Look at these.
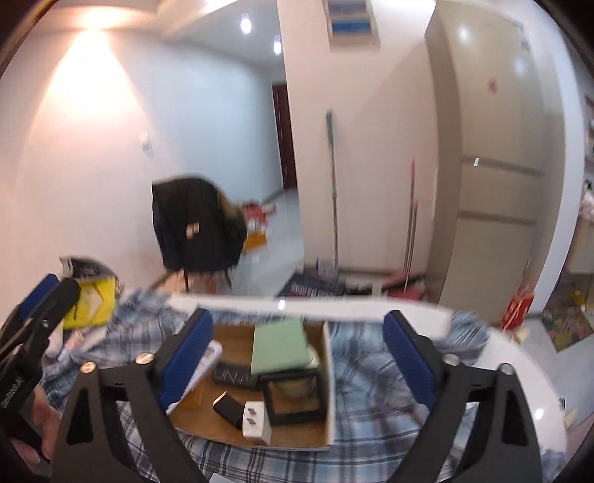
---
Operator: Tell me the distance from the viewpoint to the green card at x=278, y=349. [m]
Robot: Estimated at 0.26 meters.
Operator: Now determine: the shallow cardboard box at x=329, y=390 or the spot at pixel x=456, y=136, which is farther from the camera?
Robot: I'd go with the spot at pixel x=456, y=136.
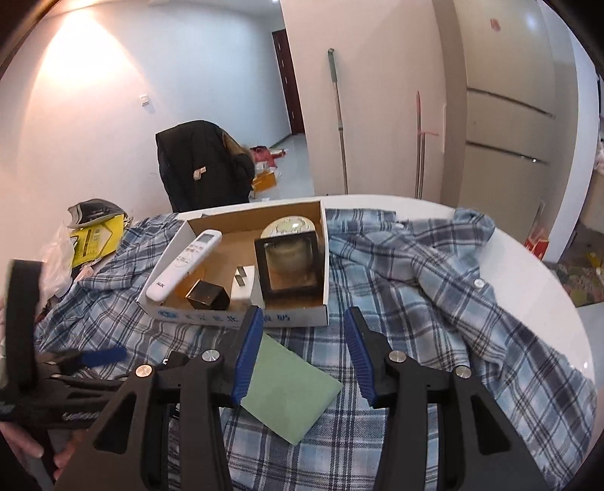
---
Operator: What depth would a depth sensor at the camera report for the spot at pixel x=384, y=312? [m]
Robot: 0.23 meters or so.
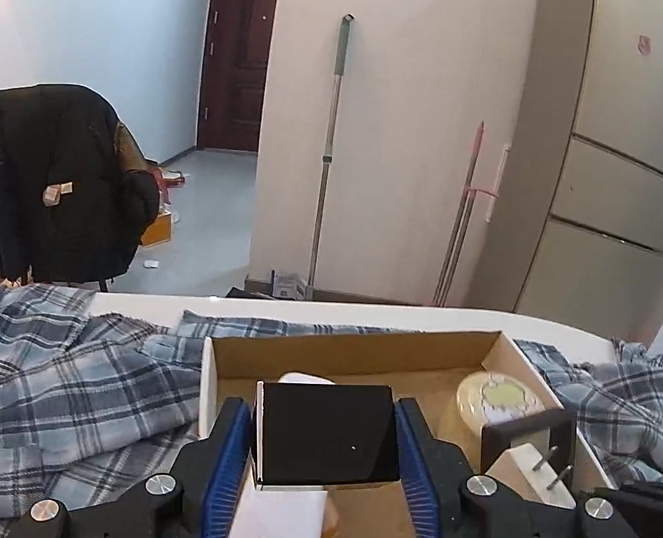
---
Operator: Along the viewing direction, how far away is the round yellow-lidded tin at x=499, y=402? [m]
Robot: About 0.23 meters from the camera.
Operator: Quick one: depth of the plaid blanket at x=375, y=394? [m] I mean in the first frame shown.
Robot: Roughly 0.24 meters.
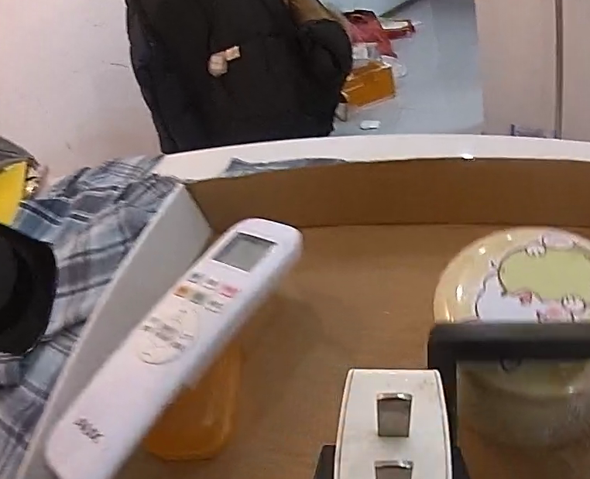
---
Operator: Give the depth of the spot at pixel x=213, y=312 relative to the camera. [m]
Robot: Estimated at 0.19 meters.
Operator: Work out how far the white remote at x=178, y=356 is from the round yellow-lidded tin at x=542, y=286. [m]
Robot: About 0.13 meters apart.
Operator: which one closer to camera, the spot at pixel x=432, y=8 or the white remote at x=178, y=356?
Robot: The white remote at x=178, y=356.
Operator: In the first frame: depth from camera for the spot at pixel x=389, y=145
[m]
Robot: Approximately 1.21 meters.
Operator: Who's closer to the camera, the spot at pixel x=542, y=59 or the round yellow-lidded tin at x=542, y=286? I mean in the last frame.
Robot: The round yellow-lidded tin at x=542, y=286.
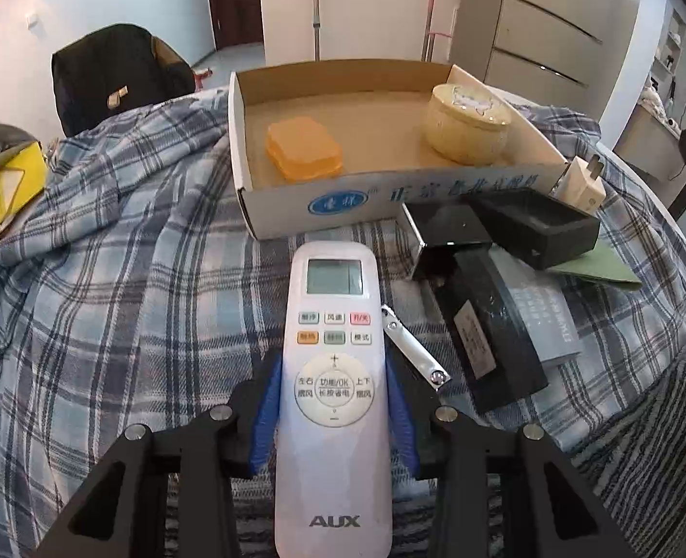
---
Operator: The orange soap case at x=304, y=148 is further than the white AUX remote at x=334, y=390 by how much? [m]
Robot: Just about 0.08 meters.
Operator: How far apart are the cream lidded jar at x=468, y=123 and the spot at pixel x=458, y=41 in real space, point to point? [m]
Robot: The distance is about 1.41 meters.
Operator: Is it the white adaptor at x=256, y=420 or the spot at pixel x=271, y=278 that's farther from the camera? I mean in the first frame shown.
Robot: I think the spot at pixel x=271, y=278.
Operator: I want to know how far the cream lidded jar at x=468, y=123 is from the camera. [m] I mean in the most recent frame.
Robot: Approximately 0.18 meters.
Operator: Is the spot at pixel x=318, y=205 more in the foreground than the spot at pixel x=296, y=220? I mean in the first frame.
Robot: yes
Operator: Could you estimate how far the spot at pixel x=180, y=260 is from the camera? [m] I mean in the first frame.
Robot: It's 1.43 meters away.
